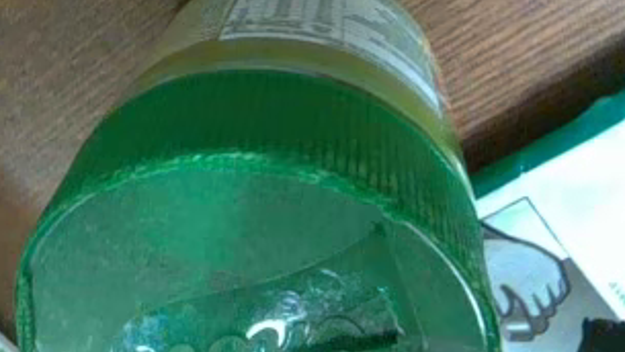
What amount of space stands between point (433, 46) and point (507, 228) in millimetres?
46

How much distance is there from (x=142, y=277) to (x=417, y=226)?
0.036m

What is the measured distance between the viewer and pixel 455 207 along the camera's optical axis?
0.093 m

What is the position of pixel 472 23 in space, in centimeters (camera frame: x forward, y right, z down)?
(15.0, 3.5, -3.4)

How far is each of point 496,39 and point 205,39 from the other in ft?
0.240

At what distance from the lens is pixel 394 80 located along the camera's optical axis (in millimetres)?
106

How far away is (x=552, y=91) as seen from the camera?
15.8cm

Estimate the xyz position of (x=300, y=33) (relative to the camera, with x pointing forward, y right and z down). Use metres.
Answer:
(0.106, -0.002, -0.023)

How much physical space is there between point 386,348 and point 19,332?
0.053 m

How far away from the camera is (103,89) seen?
165 millimetres

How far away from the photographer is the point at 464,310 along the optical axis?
0.087 metres

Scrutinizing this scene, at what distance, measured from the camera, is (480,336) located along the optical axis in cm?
8.9

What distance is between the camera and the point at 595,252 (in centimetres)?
16.2

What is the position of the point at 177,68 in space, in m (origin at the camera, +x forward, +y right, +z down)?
(0.102, -0.021, -0.017)

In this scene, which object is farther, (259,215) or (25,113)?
(25,113)

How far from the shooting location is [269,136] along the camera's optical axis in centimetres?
8.3

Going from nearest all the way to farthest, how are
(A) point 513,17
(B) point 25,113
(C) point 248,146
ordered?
(C) point 248,146 < (A) point 513,17 < (B) point 25,113

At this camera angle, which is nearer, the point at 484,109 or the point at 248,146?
the point at 248,146

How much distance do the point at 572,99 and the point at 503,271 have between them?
0.142ft

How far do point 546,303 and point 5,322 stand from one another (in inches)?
6.43

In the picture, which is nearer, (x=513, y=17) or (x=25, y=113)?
(x=513, y=17)

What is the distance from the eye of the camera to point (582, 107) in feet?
0.525

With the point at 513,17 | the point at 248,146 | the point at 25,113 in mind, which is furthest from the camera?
the point at 25,113
